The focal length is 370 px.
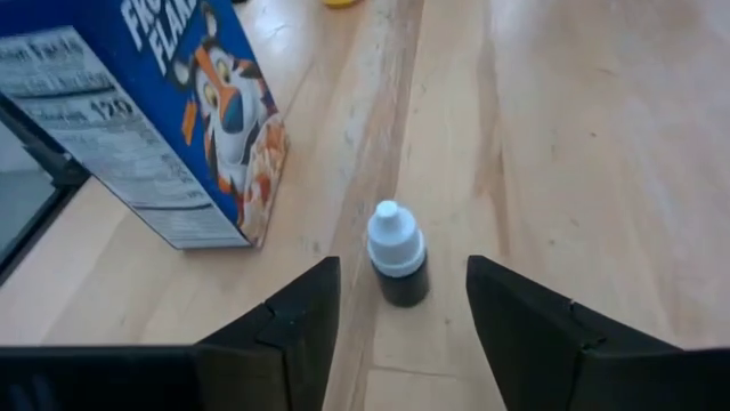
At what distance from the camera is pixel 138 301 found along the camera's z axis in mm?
156

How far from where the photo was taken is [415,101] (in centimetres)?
20.5

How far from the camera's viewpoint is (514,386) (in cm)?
7.9

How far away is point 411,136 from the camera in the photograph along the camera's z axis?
0.617 ft

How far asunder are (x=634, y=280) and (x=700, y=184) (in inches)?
2.14

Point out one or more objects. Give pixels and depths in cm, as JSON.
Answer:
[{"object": "small white-capped bottle", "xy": [397, 254], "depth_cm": 10.7}, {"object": "blue box", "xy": [160, 126], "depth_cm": 10.5}]

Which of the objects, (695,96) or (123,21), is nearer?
(123,21)

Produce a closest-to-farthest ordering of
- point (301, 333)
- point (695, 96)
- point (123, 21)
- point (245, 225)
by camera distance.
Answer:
point (301, 333) → point (123, 21) → point (245, 225) → point (695, 96)

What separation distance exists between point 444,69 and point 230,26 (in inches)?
4.91

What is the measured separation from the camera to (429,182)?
0.17m

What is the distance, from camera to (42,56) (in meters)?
0.09

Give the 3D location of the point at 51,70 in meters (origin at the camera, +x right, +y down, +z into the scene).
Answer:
(-0.078, -0.034, 0.090)

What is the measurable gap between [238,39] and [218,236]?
8.1cm

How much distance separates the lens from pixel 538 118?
0.592 feet

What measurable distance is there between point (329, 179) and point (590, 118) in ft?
0.42

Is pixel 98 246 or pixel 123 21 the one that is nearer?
pixel 123 21

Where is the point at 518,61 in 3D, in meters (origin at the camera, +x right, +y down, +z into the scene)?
(0.087, -0.085, 0.211)

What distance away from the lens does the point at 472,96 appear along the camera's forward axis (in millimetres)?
199
